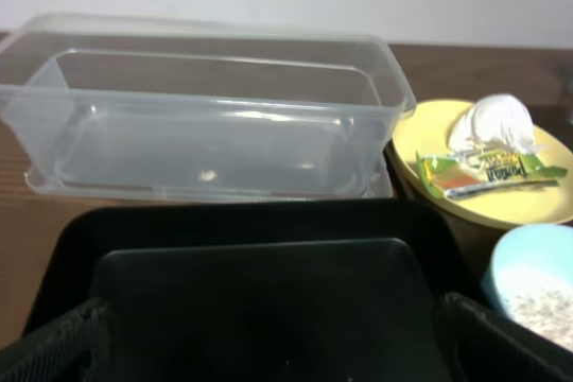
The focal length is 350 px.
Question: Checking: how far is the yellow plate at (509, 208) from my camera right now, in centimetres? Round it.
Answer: around 31 cm

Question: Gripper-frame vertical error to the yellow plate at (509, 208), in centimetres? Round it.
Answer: 8 cm down

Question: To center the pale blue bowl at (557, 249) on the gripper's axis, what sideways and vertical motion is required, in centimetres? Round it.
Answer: 21 cm to the right, 7 cm down

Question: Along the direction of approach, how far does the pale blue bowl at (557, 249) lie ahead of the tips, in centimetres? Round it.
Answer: around 13 cm

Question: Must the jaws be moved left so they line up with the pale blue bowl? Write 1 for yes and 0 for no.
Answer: 0

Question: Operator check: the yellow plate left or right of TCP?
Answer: right

